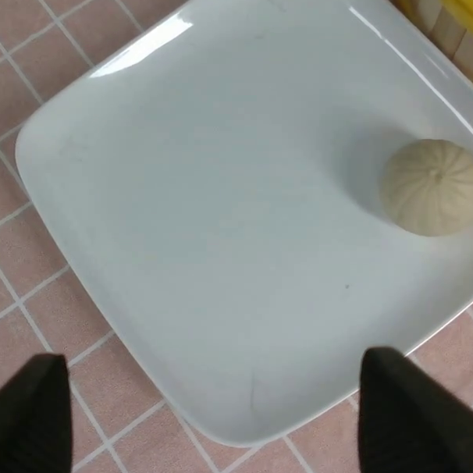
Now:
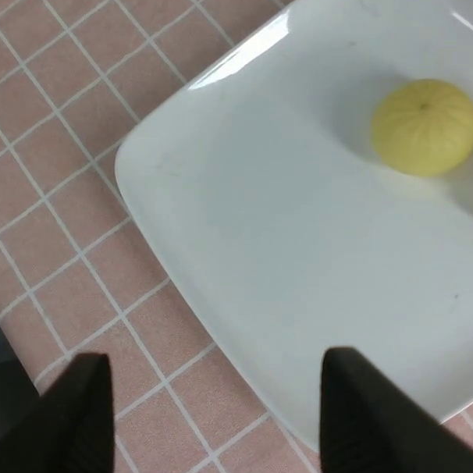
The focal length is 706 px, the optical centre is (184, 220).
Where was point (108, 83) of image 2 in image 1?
[11, 63]
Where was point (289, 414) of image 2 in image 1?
[185, 401]
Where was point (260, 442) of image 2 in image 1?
[155, 429]
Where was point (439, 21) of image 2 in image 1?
[342, 19]
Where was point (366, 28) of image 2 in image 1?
[272, 22]
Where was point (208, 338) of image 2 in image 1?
[107, 326]
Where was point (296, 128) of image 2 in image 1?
[201, 118]
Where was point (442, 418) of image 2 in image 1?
[330, 405]
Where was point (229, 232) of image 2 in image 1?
[132, 219]
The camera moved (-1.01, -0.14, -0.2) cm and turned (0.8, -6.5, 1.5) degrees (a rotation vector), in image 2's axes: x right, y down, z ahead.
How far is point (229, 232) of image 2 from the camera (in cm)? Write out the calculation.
Same point in image 1: (132, 219)
Lens distortion: small
With the camera's turn undone = (132, 219) rotated by (-0.8, 6.5, -1.5) degrees = (212, 229)
Parallax in x = 212 - 229 = -17 px
Pixels from centre = 212 - 184 = 28 px
Depth = (focal length × move right - pixels from centre × move ahead) / parallax = (706 × (-1.01) - 28 × (-0.2)) / (-17) = (-713.06 - (-5.6)) / (-17) = -707.46 / (-17) = 41.6 cm
